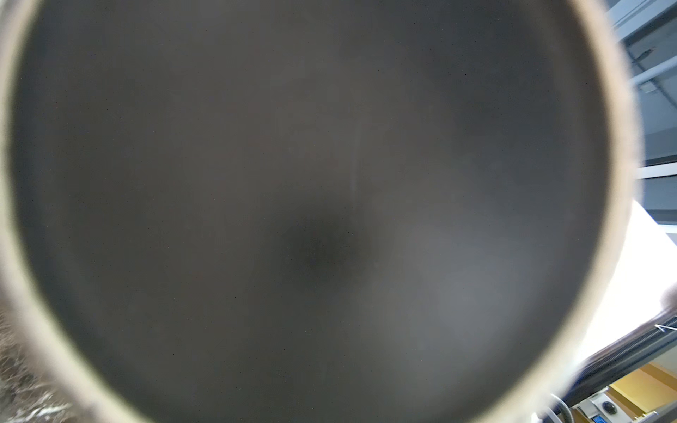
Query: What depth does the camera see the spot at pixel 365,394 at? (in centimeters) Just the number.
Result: 6.2
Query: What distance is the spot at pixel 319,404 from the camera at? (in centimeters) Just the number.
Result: 6.0
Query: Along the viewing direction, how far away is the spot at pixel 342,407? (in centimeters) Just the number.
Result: 6.0
